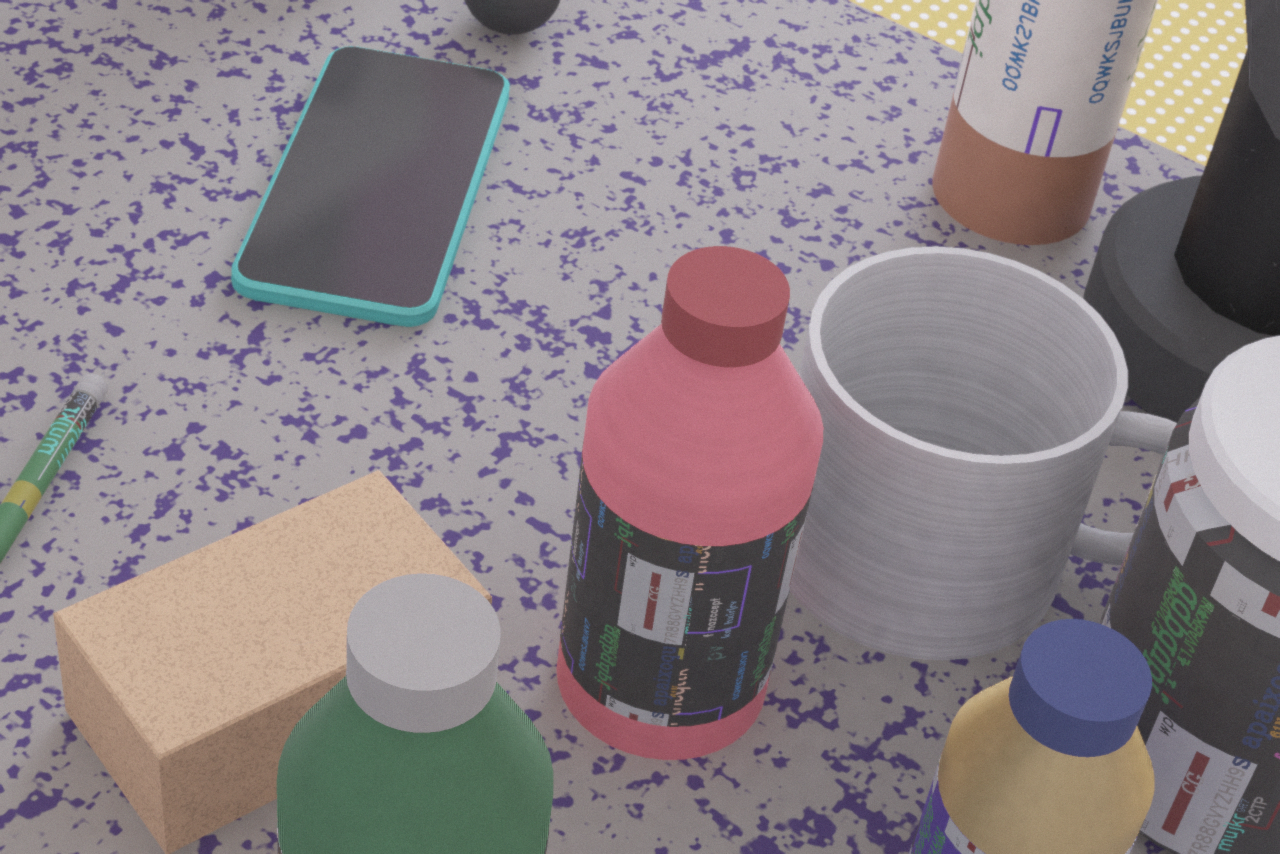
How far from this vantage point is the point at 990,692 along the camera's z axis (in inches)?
20.29

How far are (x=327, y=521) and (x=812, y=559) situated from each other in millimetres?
143

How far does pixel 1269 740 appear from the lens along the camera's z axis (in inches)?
21.64

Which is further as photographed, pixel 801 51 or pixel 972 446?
pixel 801 51

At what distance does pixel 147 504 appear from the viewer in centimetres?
65.2

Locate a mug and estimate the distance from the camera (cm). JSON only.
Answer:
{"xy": [966, 385], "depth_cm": 67.9}

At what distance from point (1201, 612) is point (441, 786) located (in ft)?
0.69

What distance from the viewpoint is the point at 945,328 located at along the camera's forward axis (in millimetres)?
666

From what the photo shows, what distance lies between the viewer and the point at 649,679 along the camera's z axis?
580mm

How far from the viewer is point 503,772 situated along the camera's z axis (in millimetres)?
440

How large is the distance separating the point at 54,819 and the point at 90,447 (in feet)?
0.45

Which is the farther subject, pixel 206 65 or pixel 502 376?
pixel 206 65

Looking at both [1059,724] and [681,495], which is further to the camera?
[681,495]

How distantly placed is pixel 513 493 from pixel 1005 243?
0.23 metres

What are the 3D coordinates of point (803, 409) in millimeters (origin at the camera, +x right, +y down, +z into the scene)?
(41, -4, 544)

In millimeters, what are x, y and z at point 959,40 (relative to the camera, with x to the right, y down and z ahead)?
(333, -403, 2260)

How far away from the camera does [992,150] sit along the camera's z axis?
30.11 inches

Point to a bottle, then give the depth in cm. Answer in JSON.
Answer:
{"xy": [1047, 753], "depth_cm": 49.3}

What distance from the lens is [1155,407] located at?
2.359ft
